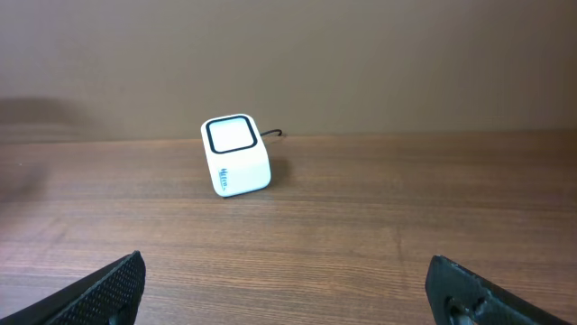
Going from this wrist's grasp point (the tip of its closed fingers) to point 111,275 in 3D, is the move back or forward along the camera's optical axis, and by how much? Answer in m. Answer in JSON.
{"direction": "back", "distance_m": 0.018}

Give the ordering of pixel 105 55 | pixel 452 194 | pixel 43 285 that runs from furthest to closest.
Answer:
1. pixel 105 55
2. pixel 452 194
3. pixel 43 285

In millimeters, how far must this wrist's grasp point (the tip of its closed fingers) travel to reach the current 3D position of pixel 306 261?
239

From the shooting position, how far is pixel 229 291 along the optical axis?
0.295 meters

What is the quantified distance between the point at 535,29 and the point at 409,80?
0.664ft

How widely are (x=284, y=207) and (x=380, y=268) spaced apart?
6.06 inches

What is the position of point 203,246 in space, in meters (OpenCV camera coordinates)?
(-0.101, 0.103, 0.357)

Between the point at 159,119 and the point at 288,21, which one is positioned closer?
the point at 288,21

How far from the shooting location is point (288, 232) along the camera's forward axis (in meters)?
0.365

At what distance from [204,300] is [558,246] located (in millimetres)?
374

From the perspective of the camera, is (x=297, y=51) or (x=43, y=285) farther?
(x=297, y=51)

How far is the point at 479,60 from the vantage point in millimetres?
510

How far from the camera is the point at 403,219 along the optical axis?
1.202 ft

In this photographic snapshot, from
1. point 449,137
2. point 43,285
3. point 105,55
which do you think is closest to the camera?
point 43,285

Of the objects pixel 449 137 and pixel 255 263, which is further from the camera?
pixel 449 137

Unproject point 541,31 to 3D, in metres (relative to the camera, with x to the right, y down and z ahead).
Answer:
(0.419, -0.214, 0.475)

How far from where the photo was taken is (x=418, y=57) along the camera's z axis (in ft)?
1.708

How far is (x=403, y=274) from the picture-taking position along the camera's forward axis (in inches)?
11.59

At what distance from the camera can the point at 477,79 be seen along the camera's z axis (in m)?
0.527

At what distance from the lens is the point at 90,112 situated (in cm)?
67.1

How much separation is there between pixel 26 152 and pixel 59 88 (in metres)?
0.180

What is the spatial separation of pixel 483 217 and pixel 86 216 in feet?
1.799

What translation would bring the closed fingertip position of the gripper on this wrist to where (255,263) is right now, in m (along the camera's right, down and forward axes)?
(-0.033, 0.078, 0.230)

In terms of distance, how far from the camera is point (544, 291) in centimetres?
26.6

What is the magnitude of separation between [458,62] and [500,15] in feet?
0.287

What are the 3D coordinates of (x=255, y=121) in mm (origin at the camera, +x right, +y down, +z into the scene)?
(-65, -86, 628)

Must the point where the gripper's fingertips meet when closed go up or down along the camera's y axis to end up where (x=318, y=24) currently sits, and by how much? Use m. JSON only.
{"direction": "up", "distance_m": 0.277}
